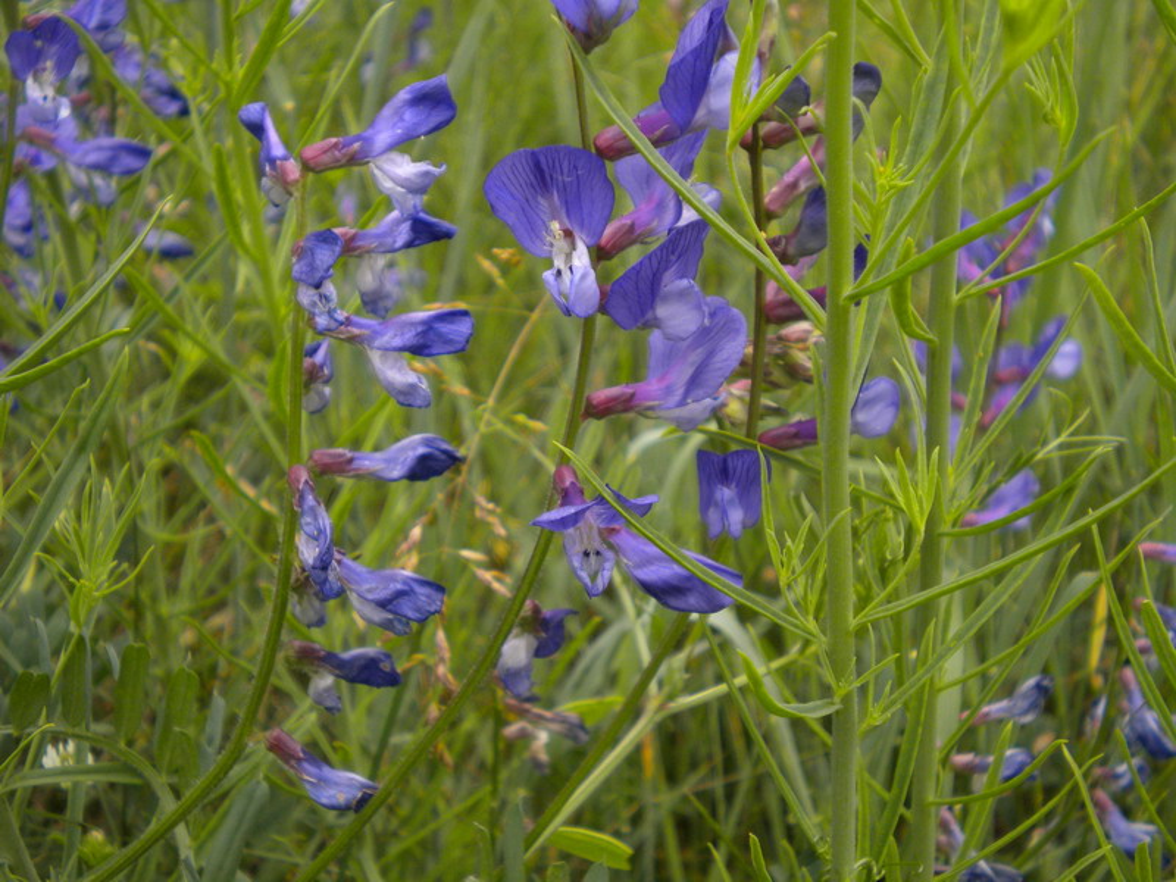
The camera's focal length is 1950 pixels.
**Question:** What's the camera's distance to the green leaf at column 131, row 690?
A) 148 centimetres
B) 31 centimetres
C) 67 centimetres
**Answer:** B) 31 centimetres

**Question:** How far back from the lens is the flower cluster at column 397, row 381?
A) 29 centimetres
B) 13 centimetres
**Answer:** A) 29 centimetres

**Question:** How far does the camera sit from pixel column 876, row 565?
A) 30 centimetres
B) 89 centimetres
C) 52 centimetres
D) 152 centimetres
**Answer:** A) 30 centimetres

**Question:** Estimate the true distance between pixel column 843, row 12 and the green leaf at column 131, row 690.
A) 11 centimetres
B) 15 centimetres
**Answer:** B) 15 centimetres

**Question:** Which would the camera see as farther away: pixel column 309, row 160 or pixel column 843, row 12?
A) pixel column 309, row 160
B) pixel column 843, row 12
**Answer:** A) pixel column 309, row 160

**Question:** Range to the purple flower at column 628, row 547?
A) 56 centimetres
B) 27 centimetres
**Answer:** B) 27 centimetres

**Question:** What's the depth to pixel column 593, row 554?
A) 58 centimetres
B) 13 centimetres
C) 27 centimetres
D) 125 centimetres
**Answer:** C) 27 centimetres

